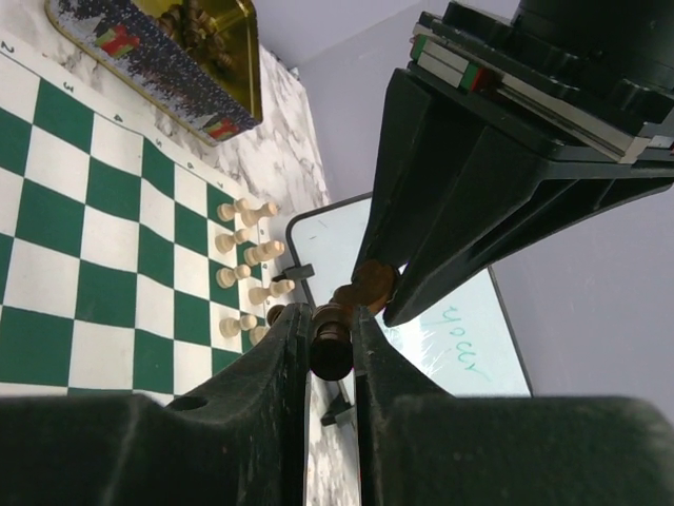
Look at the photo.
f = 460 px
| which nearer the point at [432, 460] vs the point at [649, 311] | the point at [432, 460] |
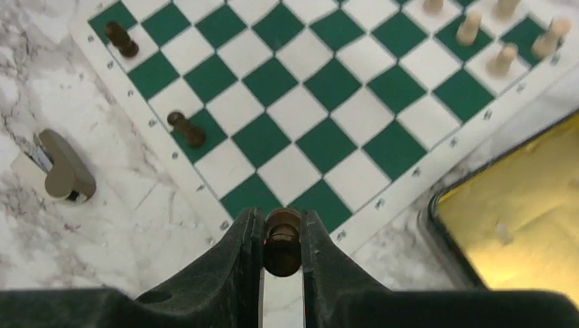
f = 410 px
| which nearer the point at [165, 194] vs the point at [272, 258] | the point at [272, 258] |
